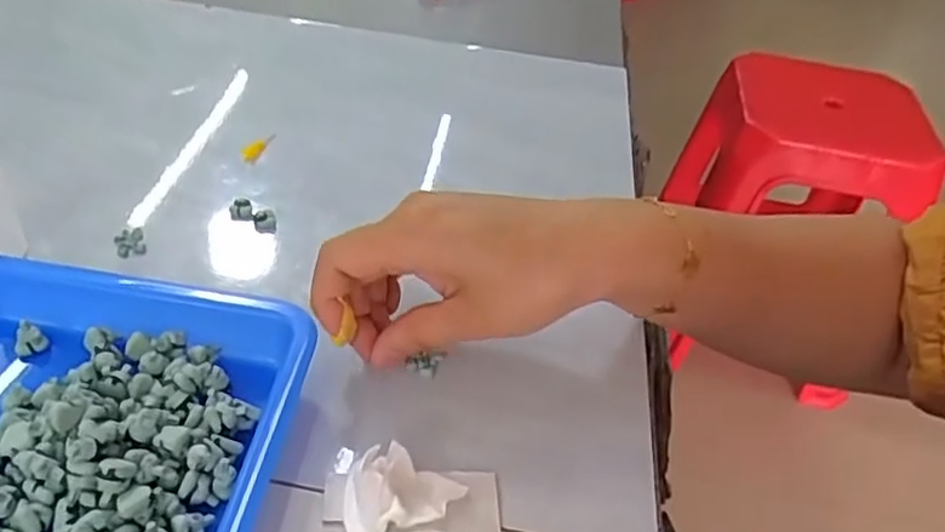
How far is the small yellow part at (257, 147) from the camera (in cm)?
44.2
